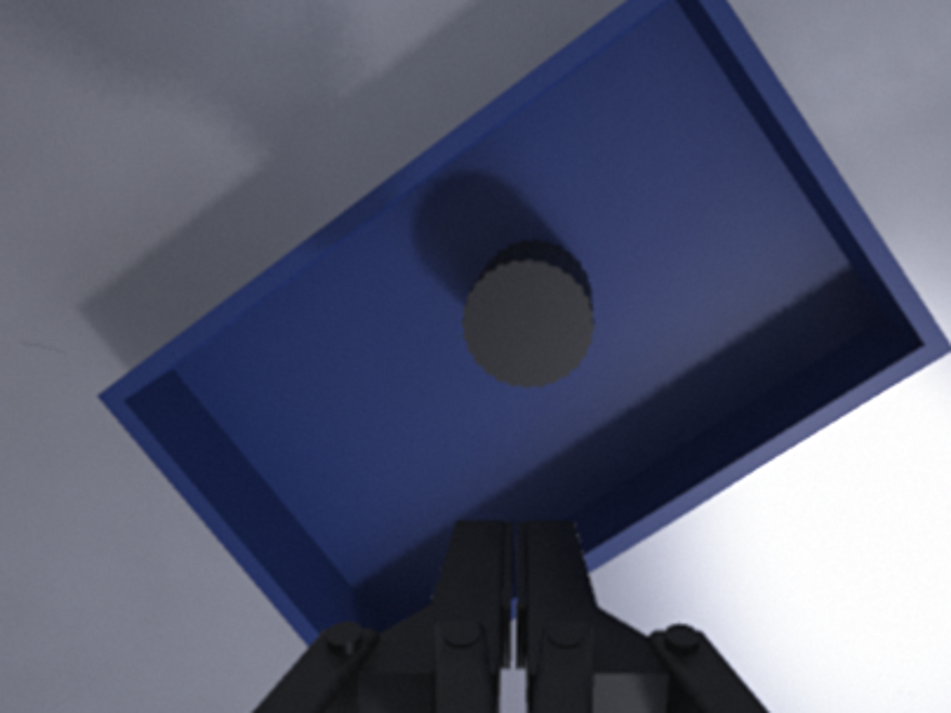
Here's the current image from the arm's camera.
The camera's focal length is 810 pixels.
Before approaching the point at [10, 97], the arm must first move 14.5 centimetres left and 7.5 centimetres up.
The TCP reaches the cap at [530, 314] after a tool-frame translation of 0.4 centimetres right, 2.3 centimetres up and 6.8 centimetres forward.
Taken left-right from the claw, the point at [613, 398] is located 2.8 centimetres right.
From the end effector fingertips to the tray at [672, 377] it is 10.6 centimetres.
